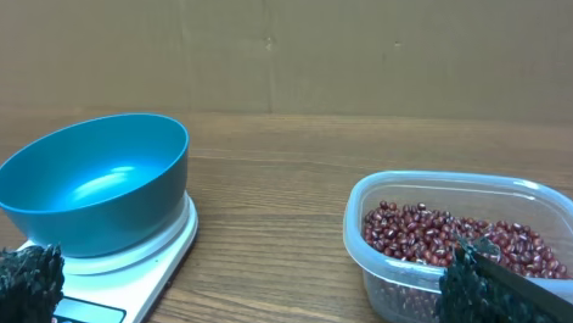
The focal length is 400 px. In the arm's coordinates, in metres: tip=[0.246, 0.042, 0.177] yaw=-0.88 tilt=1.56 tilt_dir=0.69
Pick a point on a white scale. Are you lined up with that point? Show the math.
White scale: pixel (121, 294)
Spot straight below the gripper: below the image
Error right in the image ≈ -0.120 m
Error up in the image ≈ 0.150 m
Image right, in the arm's axes = (cos(yaw), sin(yaw)) = (cos(-0.88), sin(-0.88)) = (0.637, -0.771)
Image up, in the arm's axes = (-sin(yaw), cos(yaw)) = (0.771, 0.637)
Move = error right × image right + error up × image up = -0.120 × (0.637, -0.771) + 0.150 × (0.771, 0.637) = (0.039, 0.188) m
New position = tip + move = (0.246, 0.042) + (0.039, 0.188) = (0.285, 0.230) m
Length of the move = √(0.039² + 0.188²) = 0.192 m
Lined up (within 0.02 m)? 0.192 ≥ 0.02, so no
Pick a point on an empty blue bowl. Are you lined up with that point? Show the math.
Empty blue bowl: pixel (95, 184)
Spot straight below the gripper: below the image
Error right in the image ≈ -0.183 m
Error up in the image ≈ 0.277 m
Image right, in the arm's axes = (cos(yaw), sin(yaw)) = (cos(-0.88), sin(-0.88)) = (0.637, -0.771)
Image up, in the arm's axes = (-sin(yaw), cos(yaw)) = (0.771, 0.637)
Move = error right × image right + error up × image up = -0.183 × (0.637, -0.771) + 0.277 × (0.771, 0.637) = (0.097, 0.318) m
New position = tip + move = (0.246, 0.042) + (0.097, 0.318) = (0.343, 0.360) m
Length of the move = √(0.097² + 0.318²) = 0.332 m
Lined up (within 0.02 m)? 0.332 ≥ 0.02, so no
